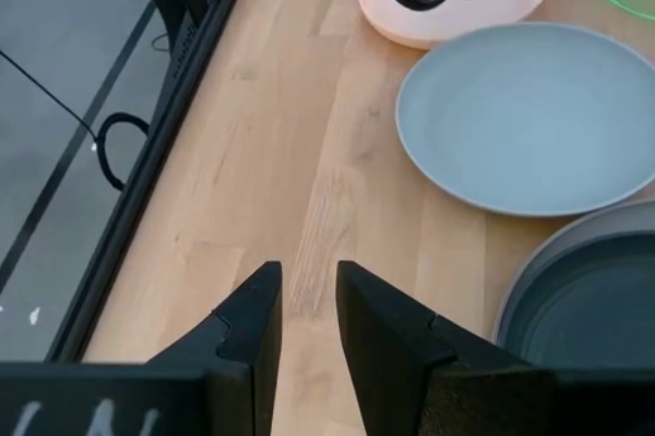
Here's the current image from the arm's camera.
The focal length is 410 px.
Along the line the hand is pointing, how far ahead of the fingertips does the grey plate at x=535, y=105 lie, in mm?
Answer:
265 millimeters ahead.
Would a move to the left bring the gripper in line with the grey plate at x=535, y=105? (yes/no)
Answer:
No
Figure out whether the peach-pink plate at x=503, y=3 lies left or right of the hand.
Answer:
Right.
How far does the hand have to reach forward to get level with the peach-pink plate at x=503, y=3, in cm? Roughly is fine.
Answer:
The peach-pink plate at x=503, y=3: 37 centimeters.
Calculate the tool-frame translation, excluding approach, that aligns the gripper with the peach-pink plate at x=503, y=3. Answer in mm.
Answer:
It's 224 millimeters right and 118 millimeters up.
